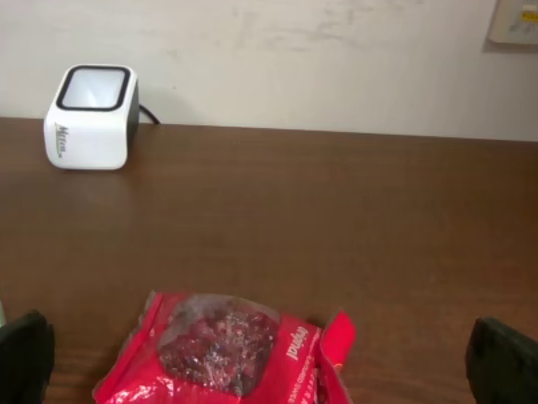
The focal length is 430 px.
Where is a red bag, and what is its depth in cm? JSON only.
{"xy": [216, 362], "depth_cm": 24.6}
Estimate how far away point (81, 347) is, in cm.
28.7
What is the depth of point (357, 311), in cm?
33.0
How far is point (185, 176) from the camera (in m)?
0.498
